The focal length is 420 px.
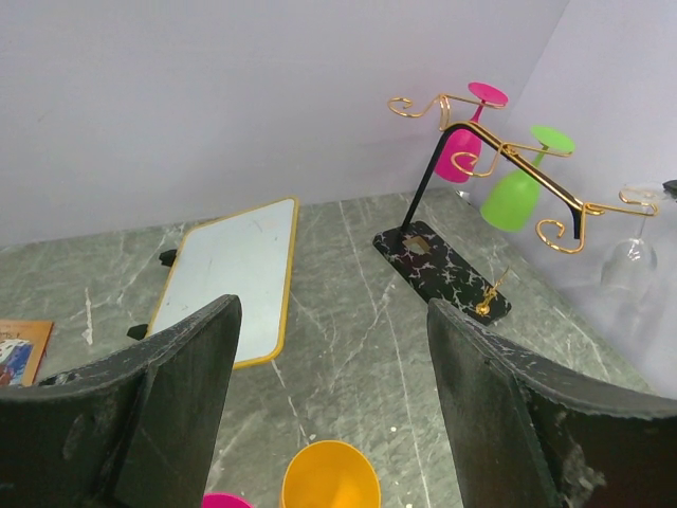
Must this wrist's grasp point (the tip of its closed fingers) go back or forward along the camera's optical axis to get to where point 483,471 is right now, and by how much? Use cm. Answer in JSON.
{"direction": "back", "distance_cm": 5.5}

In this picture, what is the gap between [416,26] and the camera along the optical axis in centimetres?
68.6

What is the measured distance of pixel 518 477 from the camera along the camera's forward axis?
7.7 cm

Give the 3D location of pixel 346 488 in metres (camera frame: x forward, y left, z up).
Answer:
(0.398, -0.009, -0.224)

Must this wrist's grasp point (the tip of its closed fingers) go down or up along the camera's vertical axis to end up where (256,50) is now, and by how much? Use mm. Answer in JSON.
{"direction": "up", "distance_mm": 321}

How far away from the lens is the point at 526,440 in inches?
2.92

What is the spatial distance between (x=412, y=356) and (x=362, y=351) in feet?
0.267

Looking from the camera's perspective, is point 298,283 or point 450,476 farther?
point 298,283

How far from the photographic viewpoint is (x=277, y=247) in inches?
22.85

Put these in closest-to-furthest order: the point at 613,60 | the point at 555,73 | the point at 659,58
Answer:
the point at 659,58 < the point at 613,60 < the point at 555,73

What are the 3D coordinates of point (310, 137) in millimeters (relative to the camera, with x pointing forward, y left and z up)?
(755, 49, 218)

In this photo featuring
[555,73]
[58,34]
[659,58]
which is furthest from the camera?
[555,73]

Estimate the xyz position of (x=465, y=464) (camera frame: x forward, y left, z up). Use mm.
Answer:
(108, -34, -54)

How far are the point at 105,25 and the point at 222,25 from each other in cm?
14.4

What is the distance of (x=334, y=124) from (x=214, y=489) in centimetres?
60.0

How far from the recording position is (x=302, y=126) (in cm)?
73.1

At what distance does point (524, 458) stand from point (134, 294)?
649 mm

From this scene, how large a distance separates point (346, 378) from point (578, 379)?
21.38 inches

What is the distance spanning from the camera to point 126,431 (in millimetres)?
72

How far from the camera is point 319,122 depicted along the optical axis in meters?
0.742

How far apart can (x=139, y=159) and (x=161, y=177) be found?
4.8 cm

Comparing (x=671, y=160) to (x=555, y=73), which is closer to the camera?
(x=671, y=160)

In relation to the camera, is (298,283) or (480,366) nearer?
(480,366)

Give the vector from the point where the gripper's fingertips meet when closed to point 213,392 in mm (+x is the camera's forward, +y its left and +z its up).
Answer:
(-28, 38, -21)

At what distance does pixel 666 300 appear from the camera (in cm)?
71.0

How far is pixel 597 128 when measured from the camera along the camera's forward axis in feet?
2.497

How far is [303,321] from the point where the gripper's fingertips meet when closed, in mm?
517
